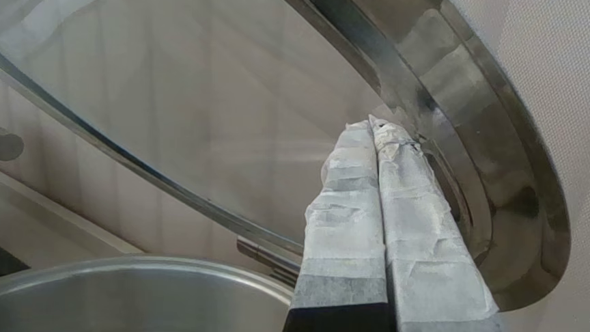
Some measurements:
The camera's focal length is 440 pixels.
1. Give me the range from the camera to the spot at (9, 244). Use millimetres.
approx. 555 millimetres
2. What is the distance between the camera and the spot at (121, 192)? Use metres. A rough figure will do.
approx. 0.53 metres
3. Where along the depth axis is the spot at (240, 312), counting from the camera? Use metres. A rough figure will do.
approx. 0.35 metres
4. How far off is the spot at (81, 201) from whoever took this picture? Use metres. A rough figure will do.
approx. 0.58 metres
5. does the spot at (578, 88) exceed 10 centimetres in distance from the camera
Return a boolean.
true
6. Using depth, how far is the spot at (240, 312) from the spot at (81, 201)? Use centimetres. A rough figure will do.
approx. 34 centimetres
